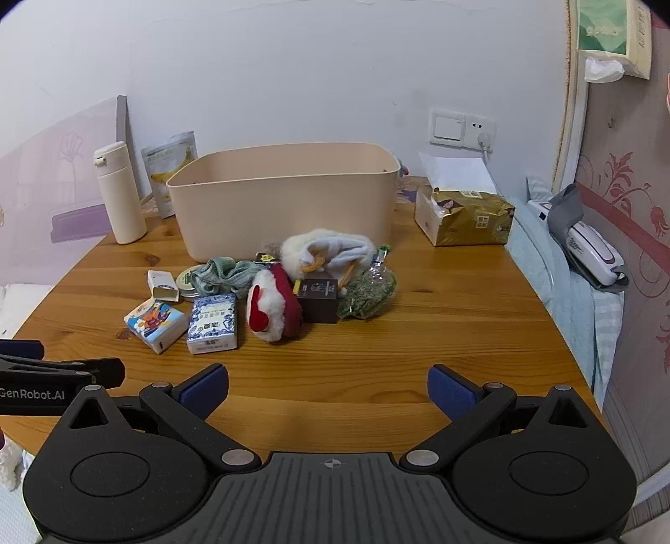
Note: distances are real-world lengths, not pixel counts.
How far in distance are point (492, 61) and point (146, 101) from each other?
2.855 feet

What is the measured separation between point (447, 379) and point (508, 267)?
0.35 meters

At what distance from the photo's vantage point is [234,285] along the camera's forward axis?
0.29 m

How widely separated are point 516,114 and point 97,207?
1.14 meters

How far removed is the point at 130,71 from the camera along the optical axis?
53.3 centimetres

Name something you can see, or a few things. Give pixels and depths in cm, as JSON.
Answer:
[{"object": "red-and-white plush", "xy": [272, 307], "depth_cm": 25.2}, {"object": "dark box", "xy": [318, 299], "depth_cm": 29.1}, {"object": "blue-and-white tissue pack", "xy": [213, 322], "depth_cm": 27.8}, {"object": "gold tissue box", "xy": [465, 216], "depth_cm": 40.0}, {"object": "white flask", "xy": [121, 193], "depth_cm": 41.7}, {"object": "cartoon tissue pack", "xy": [155, 320], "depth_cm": 28.0}]

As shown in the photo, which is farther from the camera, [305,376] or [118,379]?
[305,376]

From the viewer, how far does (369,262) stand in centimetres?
32.9

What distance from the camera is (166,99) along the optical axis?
0.60 m

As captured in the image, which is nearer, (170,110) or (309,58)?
(309,58)

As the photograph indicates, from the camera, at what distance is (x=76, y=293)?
1.174 ft

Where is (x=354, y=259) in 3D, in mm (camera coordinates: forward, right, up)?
(325, 24, 37)

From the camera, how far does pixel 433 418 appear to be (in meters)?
0.22

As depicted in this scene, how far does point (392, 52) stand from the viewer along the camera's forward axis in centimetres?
53.8

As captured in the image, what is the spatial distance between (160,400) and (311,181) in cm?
28.4

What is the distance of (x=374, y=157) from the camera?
18.36 inches

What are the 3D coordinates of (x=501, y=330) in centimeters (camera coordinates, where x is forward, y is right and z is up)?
(29.2, 17.8, -3.7)

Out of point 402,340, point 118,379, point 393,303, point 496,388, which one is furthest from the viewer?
point 393,303
